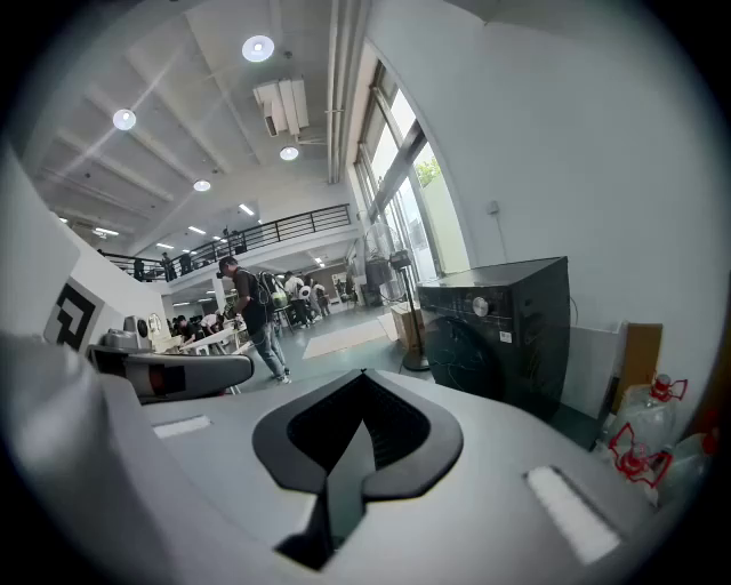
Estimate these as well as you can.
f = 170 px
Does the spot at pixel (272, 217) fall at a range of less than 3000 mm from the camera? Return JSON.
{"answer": false}
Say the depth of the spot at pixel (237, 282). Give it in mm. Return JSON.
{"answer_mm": 1427}
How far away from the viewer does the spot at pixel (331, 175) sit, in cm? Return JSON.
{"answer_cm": 488.1}
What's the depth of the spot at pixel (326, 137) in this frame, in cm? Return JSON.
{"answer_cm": 377.5}
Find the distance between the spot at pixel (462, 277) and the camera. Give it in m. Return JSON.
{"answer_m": 0.797}
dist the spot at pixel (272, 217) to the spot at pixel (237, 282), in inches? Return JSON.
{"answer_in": 173.5}
